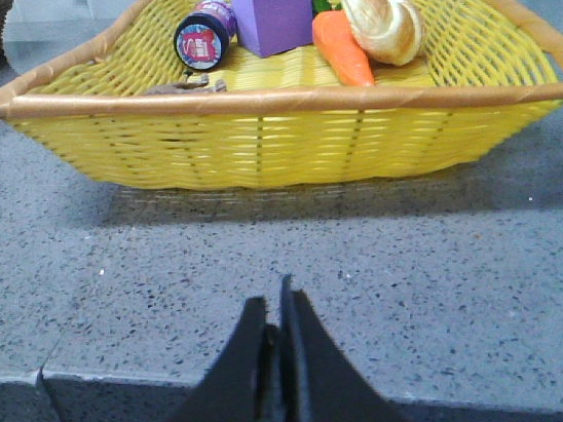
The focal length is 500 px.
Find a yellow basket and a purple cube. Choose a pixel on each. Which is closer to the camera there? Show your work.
Yellow basket: at (286, 125), depth ≈ 23.6 cm
Purple cube: at (272, 2), depth ≈ 46.4 cm
Comparison: 23.6 < 46.4
Closer to the camera: yellow basket
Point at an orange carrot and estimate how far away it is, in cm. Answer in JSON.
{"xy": [334, 40], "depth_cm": 43.2}
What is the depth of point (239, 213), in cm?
27.7
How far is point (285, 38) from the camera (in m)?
0.487
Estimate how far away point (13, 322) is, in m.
0.218
